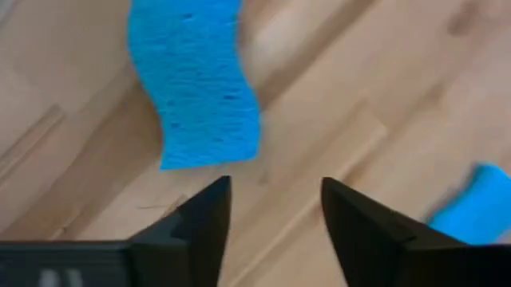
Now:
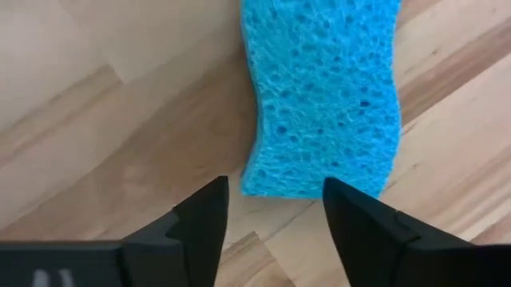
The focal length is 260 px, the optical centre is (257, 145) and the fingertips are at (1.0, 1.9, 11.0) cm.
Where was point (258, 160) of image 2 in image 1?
[166, 147]
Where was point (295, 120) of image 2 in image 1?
[182, 117]
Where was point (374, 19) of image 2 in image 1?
[219, 44]
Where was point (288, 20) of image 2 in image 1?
[162, 57]
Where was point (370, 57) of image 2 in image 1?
[223, 67]
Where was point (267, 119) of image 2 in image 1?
[164, 121]
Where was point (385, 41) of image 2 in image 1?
[231, 55]
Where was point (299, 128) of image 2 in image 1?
[186, 122]
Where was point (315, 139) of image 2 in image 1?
[199, 126]
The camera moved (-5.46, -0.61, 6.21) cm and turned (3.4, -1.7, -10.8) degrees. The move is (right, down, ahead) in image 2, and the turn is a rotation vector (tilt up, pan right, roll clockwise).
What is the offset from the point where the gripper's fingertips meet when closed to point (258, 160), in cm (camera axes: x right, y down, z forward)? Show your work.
Same point in image 1: (166, 147)
Lens distortion: small
With the camera's turn undone = (166, 147) rotated by (-3.4, 1.7, 10.8) degrees = (174, 146)
Disparity in x = 174 − 258 = -84 px
Pixels from centre = 174 − 257 = -83 px
Depth = (focal length × move right − pixels from centre × move ahead) / disparity = (260 × (-5.46) − (-83) × 6.21) / (-84) = (-1419.6 − (-515.43)) / (-84) = -904.17 / (-84) = 10.8 cm
Right of the camera = (x − centre x) × depth / focal length = (258 − 257) × 10.8 / 260 = 0.0 cm
Down from the camera = (y − centre y) × depth / focal length = (160 − 145) × 10.8 / 260 = 0.6 cm
From the fingertips = (right, down, depth) − fingertips = (0.0, 0.6, 10.8) − (1.0, 1.9, 11.0) = (-1.0, -1.3, -0.2) cm
If I closed now, would that point be between the fingertips? maybe
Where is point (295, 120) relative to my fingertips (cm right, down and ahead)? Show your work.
Same point in image 1: (182, 117)
Lens distortion: small
With the camera's turn undone = (182, 117) rotated by (-3.4, 1.7, 10.8) degrees = (196, 120)
Disparity in x = 196 − 295 = -99 px
Pixels from centre = 196 − 257 = -61 px
Depth = (focal length × move right − pixels from centre × move ahead) / disparity = (260 × (-5.46) − (-61) × 6.21) / (-99) = (-1419.6 − (-378.81)) / (-99) = -1040.79 / (-99) = 10.5 cm
Right of the camera = (x − centre x) × depth / focal length = (295 − 257) × 10.5 / 260 = 1.5 cm
Down from the camera = (y − centre y) × depth / focal length = (120 − 145) × 10.5 / 260 = -1.0 cm
From the fingertips = (right, down, depth) − fingertips = (1.5, -1.0, 10.5) − (1.0, 1.9, 11.0) = (0.5, -2.9, -0.5) cm
If I closed now, would that point be between the fingertips? no
